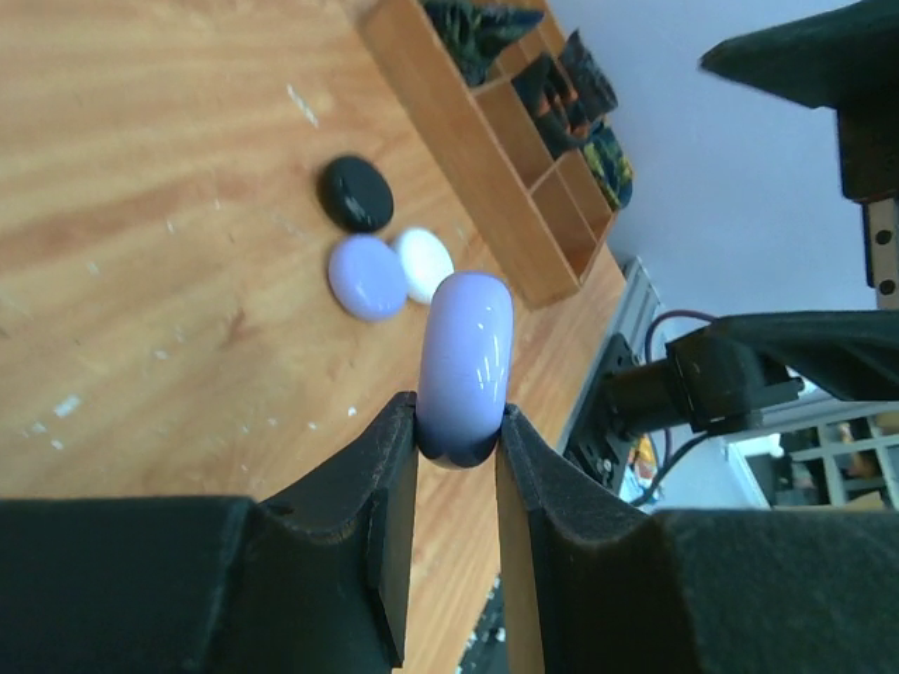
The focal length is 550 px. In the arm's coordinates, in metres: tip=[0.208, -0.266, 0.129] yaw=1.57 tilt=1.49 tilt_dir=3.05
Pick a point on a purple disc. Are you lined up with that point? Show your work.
Purple disc: pixel (467, 354)
Spot straight below the gripper: (230, 494)
Offset right in the picture ≈ -0.024 m, after correcting for the viewing angle (in raw pixels, the point is right of the landing spot)
Offset up in the picture ≈ -0.003 m
Picture right, in the arm's axes = (cos(yaw), sin(yaw)) = (cos(1.57), sin(1.57)) = (0.001, 1.000)
Picture up, in the arm's axes = (-sin(yaw), cos(yaw)) = (-1.000, 0.001)
Move = offset right × picture right + offset up × picture up = -0.024 × (0.001, 1.000) + (-0.003) × (-1.000, 0.001) = (0.003, -0.024) m
Goal = tip + move = (0.208, -0.266) + (0.003, -0.024) = (0.211, -0.290) m
Length of the move = √(0.003² + (-0.024)²) = 0.024 m
Lined up (within 0.02 m)? 0.024 ≥ 0.02, so no
